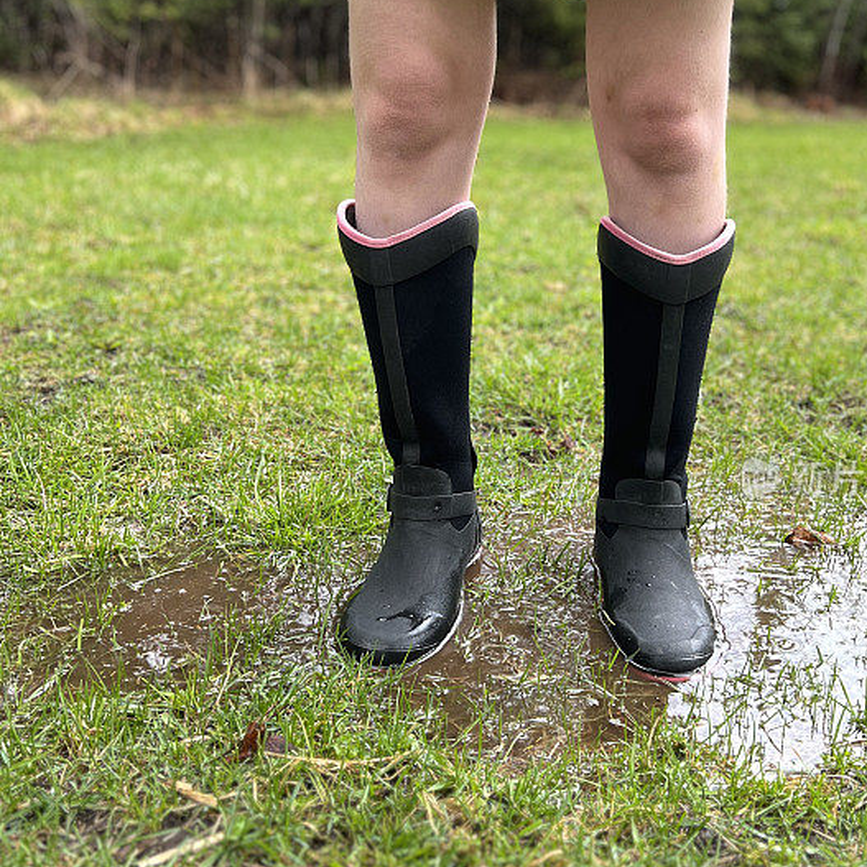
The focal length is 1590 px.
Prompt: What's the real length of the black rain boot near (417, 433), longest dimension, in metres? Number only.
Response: 0.340

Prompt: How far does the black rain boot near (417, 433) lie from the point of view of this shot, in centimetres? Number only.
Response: 123.4

